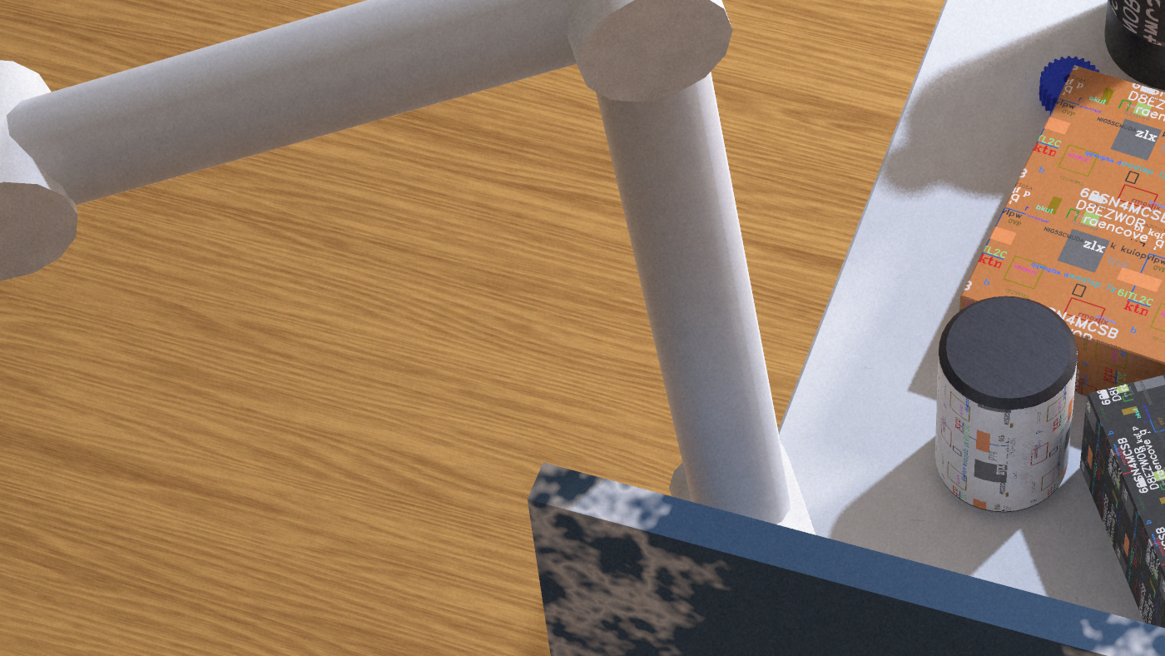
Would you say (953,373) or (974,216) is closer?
(953,373)

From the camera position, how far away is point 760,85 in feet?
9.501

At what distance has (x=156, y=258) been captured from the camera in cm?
283.0

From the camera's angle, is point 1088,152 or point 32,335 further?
point 32,335

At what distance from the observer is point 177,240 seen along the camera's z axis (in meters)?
2.840

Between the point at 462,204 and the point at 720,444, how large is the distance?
1.331 meters

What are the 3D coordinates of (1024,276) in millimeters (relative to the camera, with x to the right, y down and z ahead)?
(249, -29, 1886)

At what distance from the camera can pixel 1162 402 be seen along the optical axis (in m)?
1.810

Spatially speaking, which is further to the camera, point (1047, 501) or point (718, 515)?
point (1047, 501)

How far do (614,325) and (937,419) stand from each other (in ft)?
3.056

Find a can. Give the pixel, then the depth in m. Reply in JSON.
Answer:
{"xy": [1004, 403], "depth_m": 1.775}

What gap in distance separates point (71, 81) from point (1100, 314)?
1.328 m

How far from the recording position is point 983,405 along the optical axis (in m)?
1.779

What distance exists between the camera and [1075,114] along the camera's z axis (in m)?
1.951

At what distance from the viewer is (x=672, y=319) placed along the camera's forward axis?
145.1 cm

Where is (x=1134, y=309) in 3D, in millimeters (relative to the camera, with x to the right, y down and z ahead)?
(308, -10, 1868)

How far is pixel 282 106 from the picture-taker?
1310 mm

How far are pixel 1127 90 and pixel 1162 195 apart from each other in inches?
3.12
